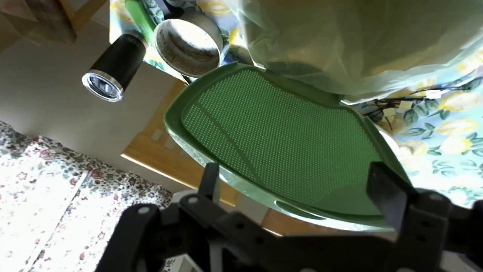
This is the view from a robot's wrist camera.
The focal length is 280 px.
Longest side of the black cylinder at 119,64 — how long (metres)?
approx. 0.178 meters
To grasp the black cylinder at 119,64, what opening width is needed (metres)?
approx. 0.086 meters
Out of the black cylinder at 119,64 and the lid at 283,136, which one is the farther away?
the black cylinder
